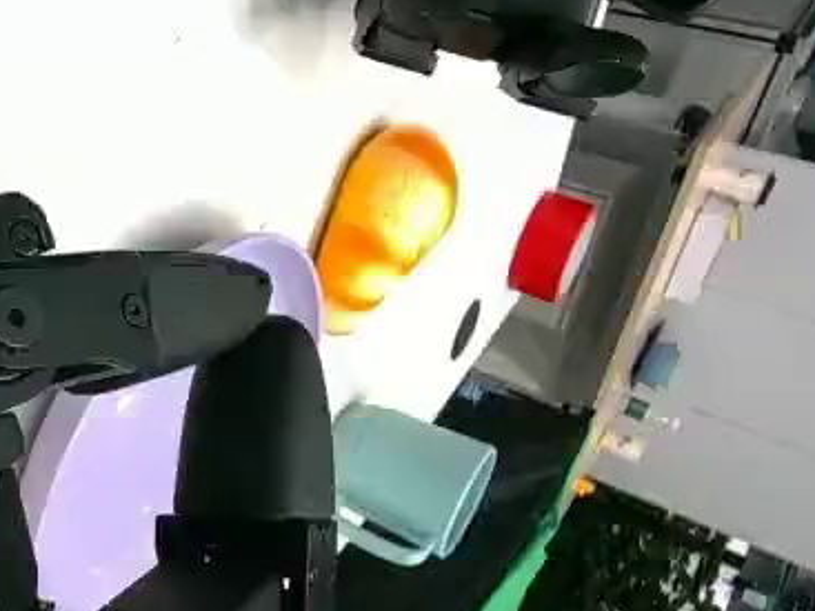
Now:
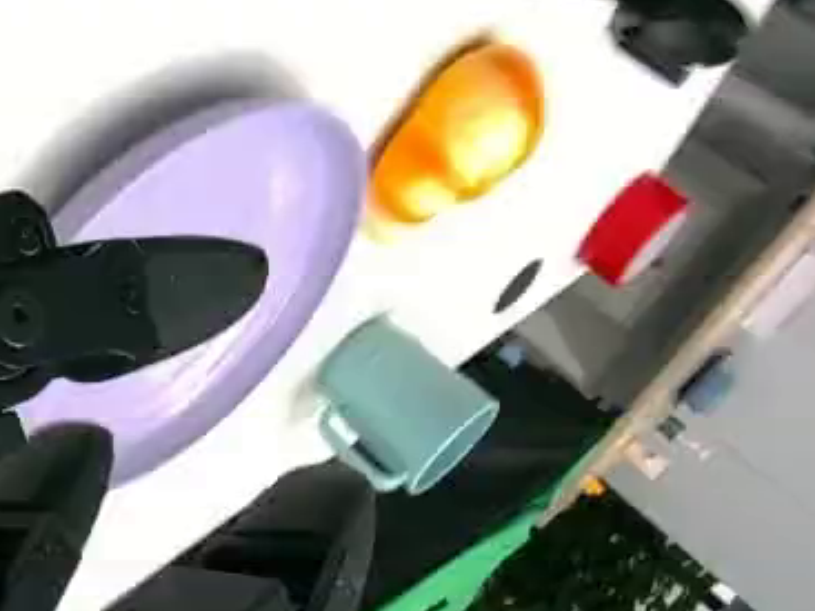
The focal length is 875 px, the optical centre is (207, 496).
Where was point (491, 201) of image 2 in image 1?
[429, 264]
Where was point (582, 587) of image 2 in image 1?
[605, 584]
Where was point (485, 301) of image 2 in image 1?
[442, 353]
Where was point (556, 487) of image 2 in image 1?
[559, 501]
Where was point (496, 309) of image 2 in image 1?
[453, 356]
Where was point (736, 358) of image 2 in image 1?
[671, 326]
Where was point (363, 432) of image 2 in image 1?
[371, 512]
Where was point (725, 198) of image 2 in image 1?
[614, 190]
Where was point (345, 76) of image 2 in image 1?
[271, 198]
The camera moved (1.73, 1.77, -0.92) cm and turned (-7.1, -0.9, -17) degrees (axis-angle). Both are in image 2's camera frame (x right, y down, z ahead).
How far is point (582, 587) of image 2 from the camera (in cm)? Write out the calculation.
Same point in image 1: (605, 584)
Lens distortion: small
With the camera's turn undone = (605, 584) rotated by (7.1, 0.9, 17) degrees = (589, 591)
Shift in x = 589 − 582 = 7 px, too small to triangulate
Depth by eye ≈ 399.6 cm
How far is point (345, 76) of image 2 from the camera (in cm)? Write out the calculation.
Same point in image 1: (271, 198)
Lens distortion: small
With the camera's turn undone = (271, 198) rotated by (7.1, 0.9, 17) degrees = (394, 108)
Shift in x = 394 − 345 = 49 px
Pixels from centre = 394 − 207 = 187 px
Depth = (focal length × move right − pixels from centre × move ahead) ÷ shift = (875 × 1.73 − 187 × (-0.92)) ÷ 49 = (1513.75 − (-172.04)) ÷ 49 = 1685.79 ÷ 49 = 34.4 cm
